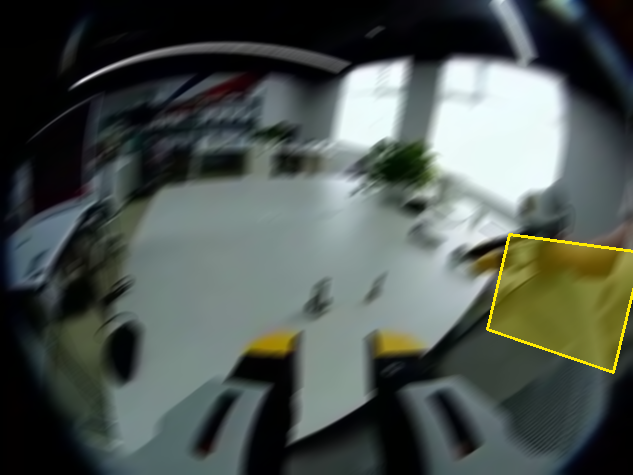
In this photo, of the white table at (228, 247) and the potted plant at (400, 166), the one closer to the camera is the white table.
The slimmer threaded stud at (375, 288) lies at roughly 412 millimetres from the camera.
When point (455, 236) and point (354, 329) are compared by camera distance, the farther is point (455, 236).
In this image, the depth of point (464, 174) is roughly 2235 millimetres.
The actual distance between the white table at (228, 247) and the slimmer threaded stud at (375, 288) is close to 370 millimetres.
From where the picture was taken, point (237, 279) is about 404 millimetres away.
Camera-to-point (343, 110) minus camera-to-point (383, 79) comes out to 1020 millimetres.
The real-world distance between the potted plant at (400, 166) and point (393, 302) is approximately 810 millimetres.
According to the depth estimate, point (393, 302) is 420 millimetres from the camera.
